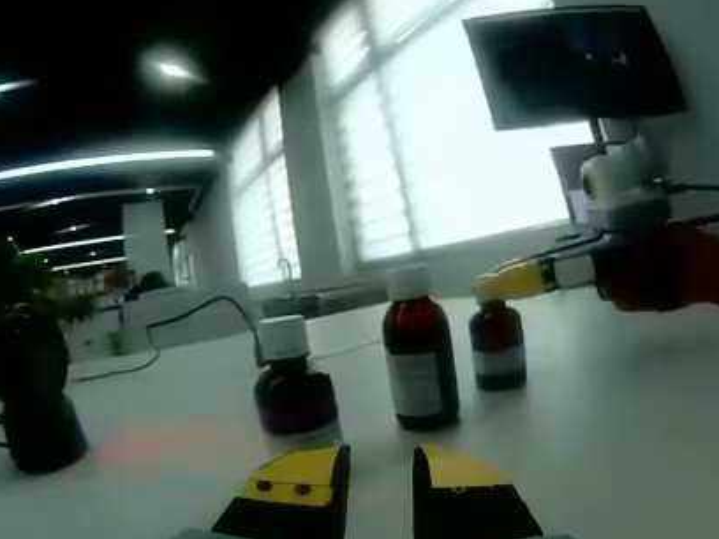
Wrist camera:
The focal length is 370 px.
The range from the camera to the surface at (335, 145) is 2.6 m.
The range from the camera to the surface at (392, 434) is 0.3 m.
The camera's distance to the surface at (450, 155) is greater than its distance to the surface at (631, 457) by 1.7 m.
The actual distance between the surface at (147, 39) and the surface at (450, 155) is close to 2.4 m.
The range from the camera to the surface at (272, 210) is 3.4 m.
